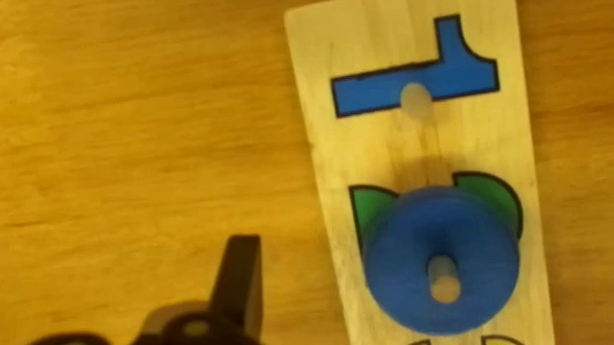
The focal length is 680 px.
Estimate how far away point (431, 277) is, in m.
0.17
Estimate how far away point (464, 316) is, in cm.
17.3
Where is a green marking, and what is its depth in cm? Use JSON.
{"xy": [483, 185], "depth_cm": 17.6}
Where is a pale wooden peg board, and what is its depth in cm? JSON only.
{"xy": [359, 34], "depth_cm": 16.9}
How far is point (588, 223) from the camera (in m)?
0.18
